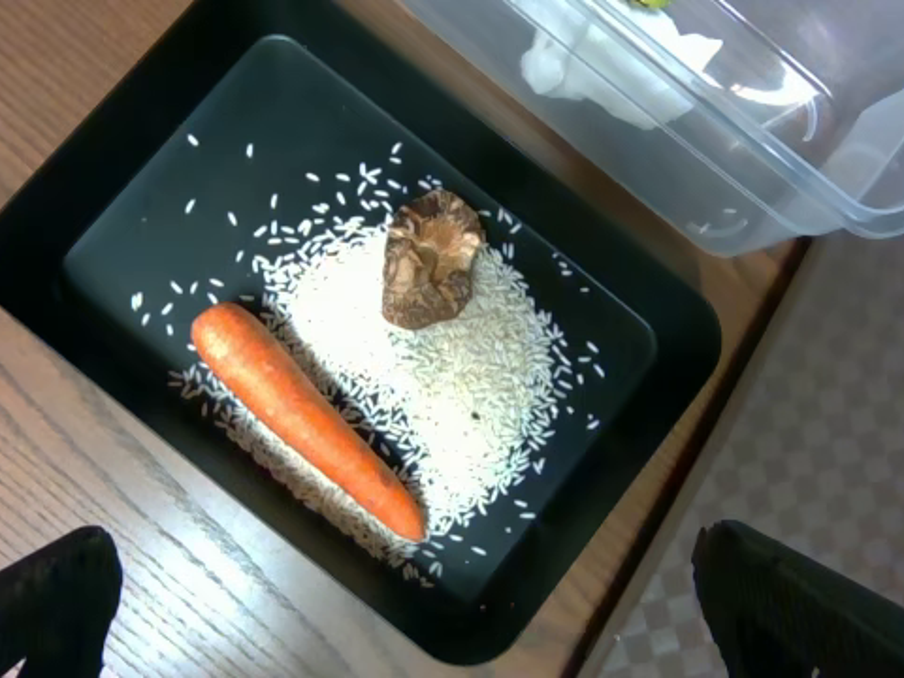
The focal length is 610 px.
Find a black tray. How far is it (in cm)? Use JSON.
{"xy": [93, 238], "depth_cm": 28.4}
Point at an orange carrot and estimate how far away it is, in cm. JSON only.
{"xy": [243, 355], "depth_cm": 25.5}
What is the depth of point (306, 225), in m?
0.290
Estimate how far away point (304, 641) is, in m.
0.277
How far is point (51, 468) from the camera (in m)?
0.277
